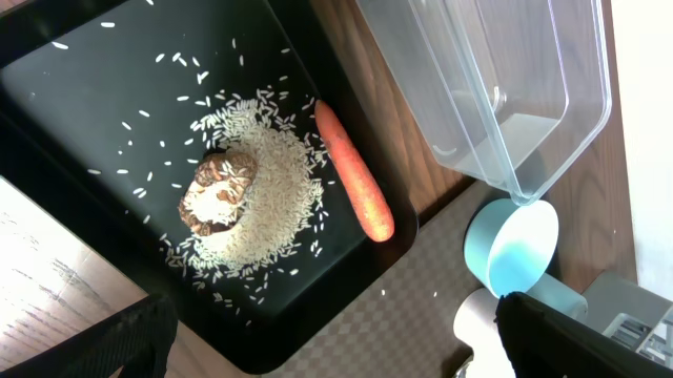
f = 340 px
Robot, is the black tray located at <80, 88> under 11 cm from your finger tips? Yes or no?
No
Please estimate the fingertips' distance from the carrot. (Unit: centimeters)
Something like 19.5 cm.
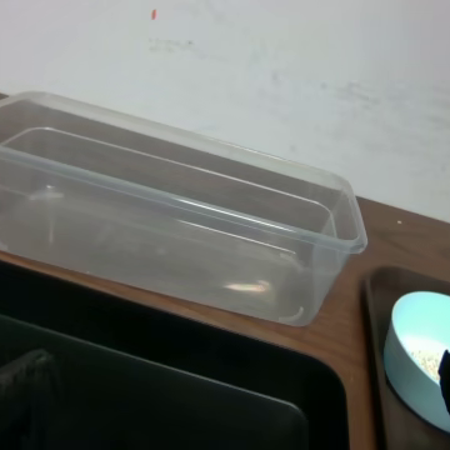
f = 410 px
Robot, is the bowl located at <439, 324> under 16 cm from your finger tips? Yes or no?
No
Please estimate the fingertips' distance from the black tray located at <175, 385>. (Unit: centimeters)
Something like 20.0 cm.
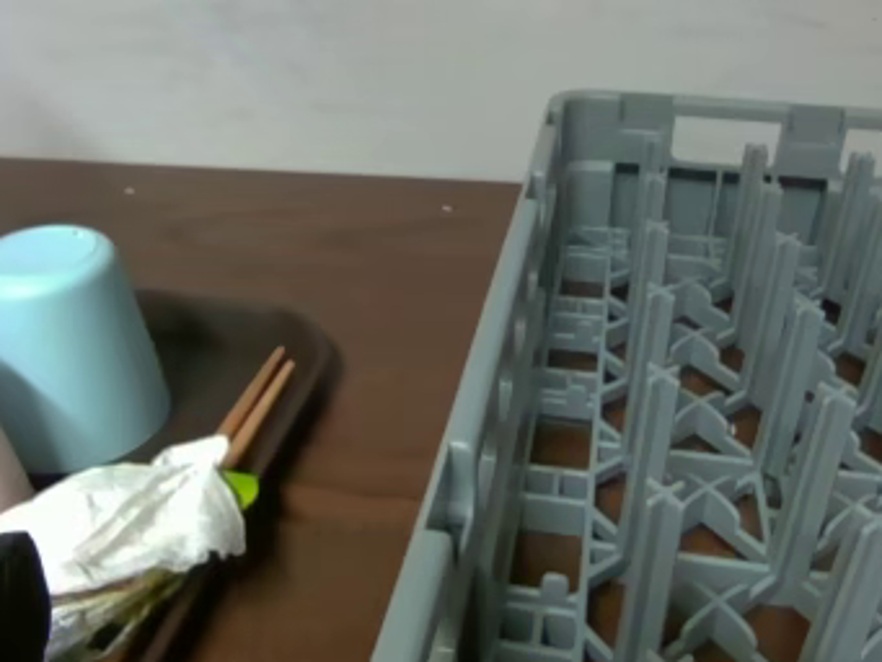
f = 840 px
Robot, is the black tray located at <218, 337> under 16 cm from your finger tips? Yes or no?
No
